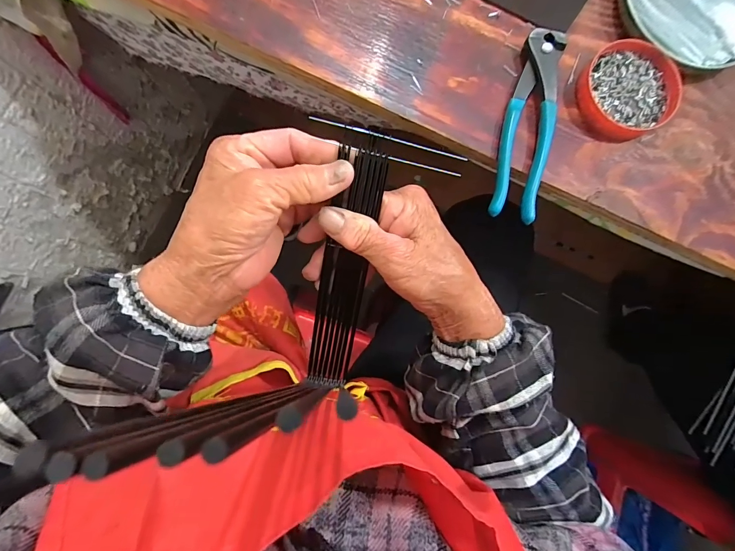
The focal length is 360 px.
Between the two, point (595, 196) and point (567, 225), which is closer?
point (595, 196)

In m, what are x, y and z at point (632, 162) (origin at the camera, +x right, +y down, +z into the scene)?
(0.235, -0.100, 0.315)

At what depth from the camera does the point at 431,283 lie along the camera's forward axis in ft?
0.752

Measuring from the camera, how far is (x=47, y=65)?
567 millimetres

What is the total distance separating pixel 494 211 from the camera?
0.290 meters

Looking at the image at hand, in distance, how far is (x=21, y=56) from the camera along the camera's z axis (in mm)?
527

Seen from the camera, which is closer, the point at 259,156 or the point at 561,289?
the point at 259,156

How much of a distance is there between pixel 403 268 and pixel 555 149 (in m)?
0.201

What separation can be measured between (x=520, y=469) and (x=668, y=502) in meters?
0.845

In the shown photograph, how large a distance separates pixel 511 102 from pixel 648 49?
0.132 meters

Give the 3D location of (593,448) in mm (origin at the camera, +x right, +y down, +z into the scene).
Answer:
(652, 500, 1027)

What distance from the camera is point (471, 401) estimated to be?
0.781ft

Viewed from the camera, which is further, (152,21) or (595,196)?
(152,21)

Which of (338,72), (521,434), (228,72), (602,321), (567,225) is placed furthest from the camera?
(567,225)

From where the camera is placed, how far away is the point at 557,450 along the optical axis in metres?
0.256

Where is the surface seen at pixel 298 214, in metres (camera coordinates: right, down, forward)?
(-0.052, -0.046, 0.269)

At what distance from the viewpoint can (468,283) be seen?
23.6cm

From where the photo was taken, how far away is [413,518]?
15.4 centimetres

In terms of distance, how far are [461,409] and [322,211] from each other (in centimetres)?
16.2

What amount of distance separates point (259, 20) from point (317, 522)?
0.369 meters

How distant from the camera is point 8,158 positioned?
1.888 feet

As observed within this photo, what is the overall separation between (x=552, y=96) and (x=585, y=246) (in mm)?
1028

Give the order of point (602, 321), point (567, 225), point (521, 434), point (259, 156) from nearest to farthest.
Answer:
point (259, 156) < point (521, 434) < point (602, 321) < point (567, 225)
